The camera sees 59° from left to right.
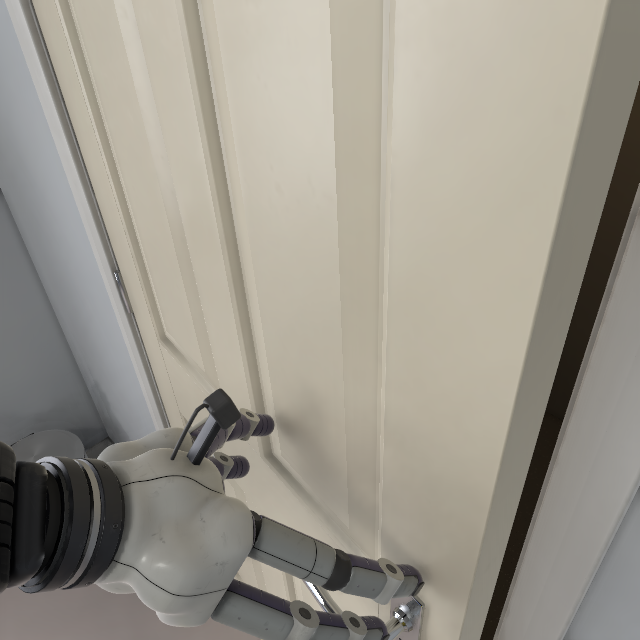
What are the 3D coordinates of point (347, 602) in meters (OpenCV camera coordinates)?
(0.036, 0.368, 0.733)

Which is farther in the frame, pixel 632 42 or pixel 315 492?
pixel 315 492

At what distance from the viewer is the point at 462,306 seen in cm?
31.5

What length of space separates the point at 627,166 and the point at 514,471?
141.3 cm

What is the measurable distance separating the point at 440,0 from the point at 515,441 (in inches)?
9.65

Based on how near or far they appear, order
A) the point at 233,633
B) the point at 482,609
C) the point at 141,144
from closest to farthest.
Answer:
the point at 482,609 → the point at 141,144 → the point at 233,633

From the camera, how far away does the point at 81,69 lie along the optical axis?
2.309 ft

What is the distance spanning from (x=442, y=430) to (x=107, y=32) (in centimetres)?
51.8

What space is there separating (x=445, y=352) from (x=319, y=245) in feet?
0.430

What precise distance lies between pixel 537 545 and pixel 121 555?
317 mm

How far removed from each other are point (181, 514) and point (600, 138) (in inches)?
13.49

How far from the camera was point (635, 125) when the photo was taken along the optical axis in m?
1.435

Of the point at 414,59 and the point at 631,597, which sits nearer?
the point at 414,59

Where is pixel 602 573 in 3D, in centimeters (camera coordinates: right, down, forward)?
(21.5, 19.3, 42.7)

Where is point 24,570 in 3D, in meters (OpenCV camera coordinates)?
(-0.172, 0.145, 0.326)

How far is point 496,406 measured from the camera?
328 millimetres

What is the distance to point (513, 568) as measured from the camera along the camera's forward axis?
1651 mm

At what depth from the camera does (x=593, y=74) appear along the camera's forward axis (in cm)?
20.7

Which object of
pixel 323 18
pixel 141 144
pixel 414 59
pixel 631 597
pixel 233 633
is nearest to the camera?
pixel 414 59

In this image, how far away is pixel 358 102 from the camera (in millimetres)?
325

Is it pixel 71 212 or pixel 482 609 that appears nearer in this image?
pixel 482 609

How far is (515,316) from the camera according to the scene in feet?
0.939

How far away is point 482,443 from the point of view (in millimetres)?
354
